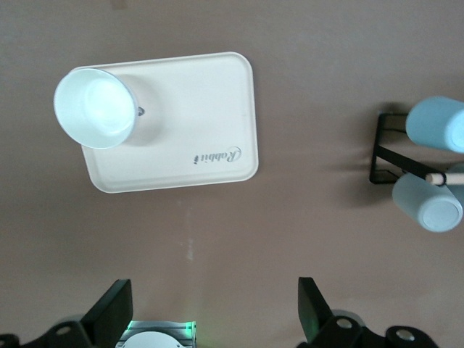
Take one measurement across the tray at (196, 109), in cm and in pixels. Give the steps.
Real span ≈ 22.3 cm
Edge pixels: (162, 59), (174, 186)
Span in the image = √((174 - 162)² + (186 - 59)²) = 128 px
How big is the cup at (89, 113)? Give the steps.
Real span ≈ 11.6 cm
Edge pixels: (68, 135), (121, 82)
Span in the image = √((121 - 68)² + (135 - 82)²) = 75 px
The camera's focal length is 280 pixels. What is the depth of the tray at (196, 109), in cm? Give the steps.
Depth = focal length × real span / span in the image = 280 × 22.3 / 128 = 48.8 cm
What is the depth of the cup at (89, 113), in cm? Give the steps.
Depth = focal length × real span / span in the image = 280 × 11.6 / 75 = 43.3 cm
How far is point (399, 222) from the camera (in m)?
0.571
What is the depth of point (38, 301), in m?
0.609
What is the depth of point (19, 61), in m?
0.452
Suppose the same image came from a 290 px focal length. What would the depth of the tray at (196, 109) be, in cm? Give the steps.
Depth = focal length × real span / span in the image = 290 × 22.3 / 128 = 50.5 cm
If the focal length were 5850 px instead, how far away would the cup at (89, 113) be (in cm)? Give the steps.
Depth = focal length × real span / span in the image = 5850 × 11.6 / 75 = 904.8 cm
